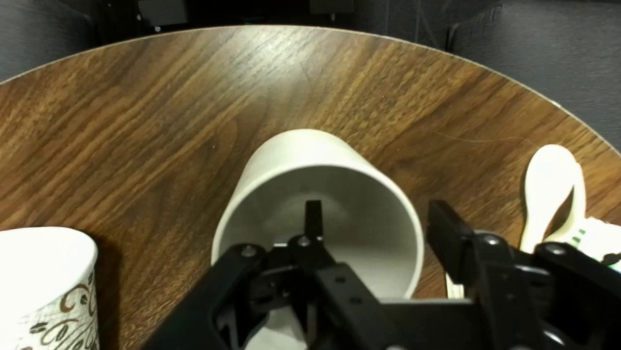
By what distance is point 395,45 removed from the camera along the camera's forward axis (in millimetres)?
216

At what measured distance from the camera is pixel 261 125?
223mm

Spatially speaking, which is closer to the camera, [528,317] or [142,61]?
[528,317]

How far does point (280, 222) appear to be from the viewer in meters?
0.238

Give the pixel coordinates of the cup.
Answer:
(67, 306)

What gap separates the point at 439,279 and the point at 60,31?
107.5 cm

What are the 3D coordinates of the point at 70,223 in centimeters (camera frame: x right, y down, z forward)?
(-15.7, 3.0, 23.0)

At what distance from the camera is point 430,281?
261 millimetres

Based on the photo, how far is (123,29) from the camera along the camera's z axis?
1.124m

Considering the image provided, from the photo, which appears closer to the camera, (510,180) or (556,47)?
(510,180)

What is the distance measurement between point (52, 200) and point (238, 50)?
5.94 inches

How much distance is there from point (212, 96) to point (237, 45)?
0.034m

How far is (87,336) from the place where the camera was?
8.13 inches

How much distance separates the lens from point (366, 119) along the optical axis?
0.226 m

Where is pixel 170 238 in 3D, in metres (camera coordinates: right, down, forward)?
(-0.096, 0.041, 0.239)

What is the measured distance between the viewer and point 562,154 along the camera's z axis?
241mm

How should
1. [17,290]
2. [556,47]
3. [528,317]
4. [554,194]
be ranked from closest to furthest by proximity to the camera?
1. [528,317]
2. [17,290]
3. [554,194]
4. [556,47]

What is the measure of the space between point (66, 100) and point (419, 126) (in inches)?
8.48
